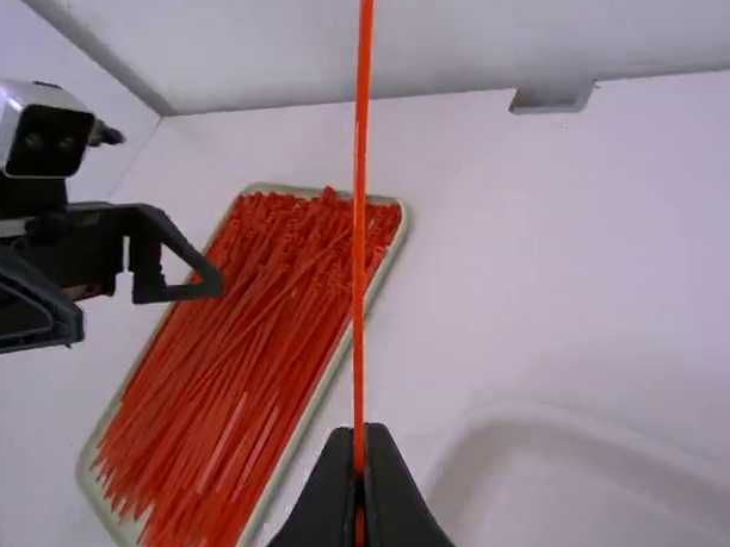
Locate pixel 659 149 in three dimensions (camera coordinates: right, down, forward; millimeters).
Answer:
(200, -84, 318)

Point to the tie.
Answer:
(360, 169)

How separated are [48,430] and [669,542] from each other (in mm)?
638

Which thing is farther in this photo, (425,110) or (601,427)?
(425,110)

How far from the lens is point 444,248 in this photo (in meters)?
0.375

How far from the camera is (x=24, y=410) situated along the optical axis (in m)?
0.620

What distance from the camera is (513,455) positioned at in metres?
0.264

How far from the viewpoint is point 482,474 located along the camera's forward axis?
0.266 meters

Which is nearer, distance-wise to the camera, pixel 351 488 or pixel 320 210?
pixel 351 488

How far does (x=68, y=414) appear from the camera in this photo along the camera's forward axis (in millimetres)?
555

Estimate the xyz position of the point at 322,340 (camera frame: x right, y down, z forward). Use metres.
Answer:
(-0.034, 0.054, 0.378)

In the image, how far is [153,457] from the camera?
1.406ft

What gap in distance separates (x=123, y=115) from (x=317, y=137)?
1.593 feet

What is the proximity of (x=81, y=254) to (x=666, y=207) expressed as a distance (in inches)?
14.36

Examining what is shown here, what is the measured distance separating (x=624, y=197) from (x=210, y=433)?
1.207ft

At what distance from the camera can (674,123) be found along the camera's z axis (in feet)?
1.055

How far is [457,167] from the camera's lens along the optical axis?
0.410m

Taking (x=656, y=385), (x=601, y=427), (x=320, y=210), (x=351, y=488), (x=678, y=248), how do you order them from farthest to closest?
(x=320, y=210), (x=678, y=248), (x=656, y=385), (x=601, y=427), (x=351, y=488)
